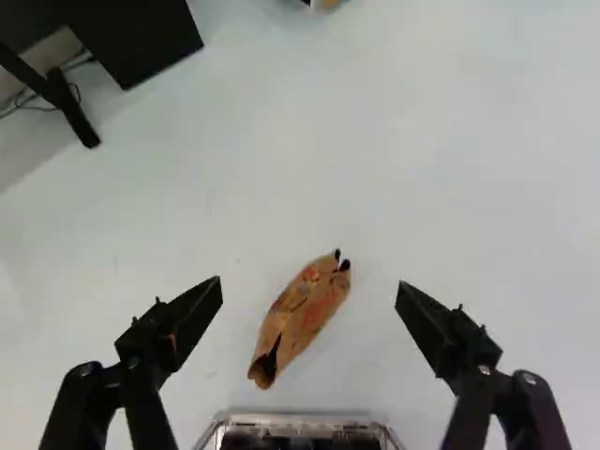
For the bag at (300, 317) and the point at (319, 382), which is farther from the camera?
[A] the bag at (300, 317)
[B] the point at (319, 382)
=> [B] the point at (319, 382)
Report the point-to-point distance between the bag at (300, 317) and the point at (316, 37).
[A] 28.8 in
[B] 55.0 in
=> [B] 55.0 in
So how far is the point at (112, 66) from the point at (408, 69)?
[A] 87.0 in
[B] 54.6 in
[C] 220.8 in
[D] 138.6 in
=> [B] 54.6 in
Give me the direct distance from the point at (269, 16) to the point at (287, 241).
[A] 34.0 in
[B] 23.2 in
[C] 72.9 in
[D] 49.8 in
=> [D] 49.8 in
